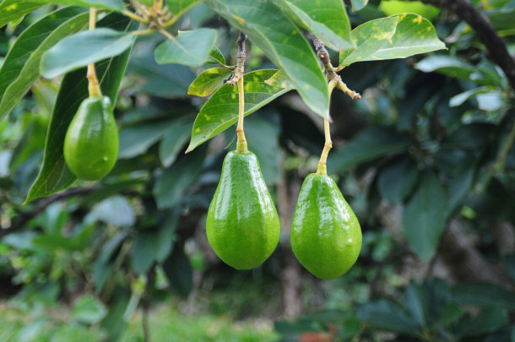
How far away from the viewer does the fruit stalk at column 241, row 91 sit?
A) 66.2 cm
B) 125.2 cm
A
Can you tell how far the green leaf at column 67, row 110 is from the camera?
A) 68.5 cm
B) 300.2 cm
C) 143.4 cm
A
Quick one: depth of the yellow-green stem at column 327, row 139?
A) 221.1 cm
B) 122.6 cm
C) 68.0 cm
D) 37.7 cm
C
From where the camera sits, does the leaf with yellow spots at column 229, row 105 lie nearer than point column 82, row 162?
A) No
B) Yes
A
